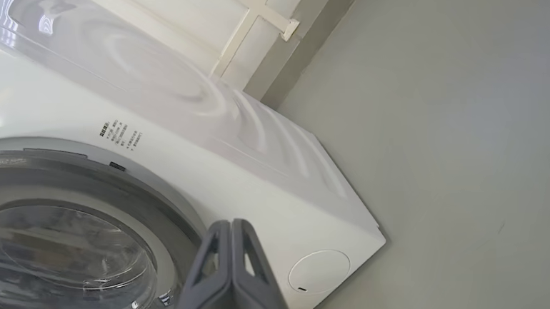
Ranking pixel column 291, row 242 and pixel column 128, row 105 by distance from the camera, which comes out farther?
pixel column 291, row 242
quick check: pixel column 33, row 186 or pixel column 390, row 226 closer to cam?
pixel column 33, row 186
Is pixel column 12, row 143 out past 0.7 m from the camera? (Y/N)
N
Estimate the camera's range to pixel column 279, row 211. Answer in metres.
0.453
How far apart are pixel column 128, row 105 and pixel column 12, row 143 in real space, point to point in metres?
0.123
